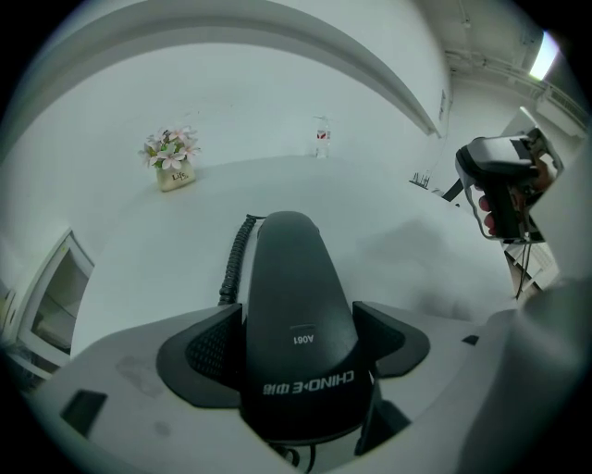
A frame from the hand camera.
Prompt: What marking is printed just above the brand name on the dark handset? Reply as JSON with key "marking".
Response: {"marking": "A061"}

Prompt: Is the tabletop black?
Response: No, it's white.

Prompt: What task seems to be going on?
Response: A gripper seems to be handling a telephone handset over a white table.

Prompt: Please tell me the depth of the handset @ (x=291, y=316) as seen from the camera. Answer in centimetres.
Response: 7.6 cm.

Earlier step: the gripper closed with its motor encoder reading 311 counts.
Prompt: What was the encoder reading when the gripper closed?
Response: The encoder read 311 counts when the gripper closed.

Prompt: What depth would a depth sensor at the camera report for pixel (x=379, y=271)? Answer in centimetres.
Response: 14.5 cm.

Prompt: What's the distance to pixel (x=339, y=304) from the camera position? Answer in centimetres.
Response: 8.7 cm.

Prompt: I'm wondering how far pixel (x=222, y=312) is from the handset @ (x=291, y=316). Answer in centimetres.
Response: 4.6 cm.

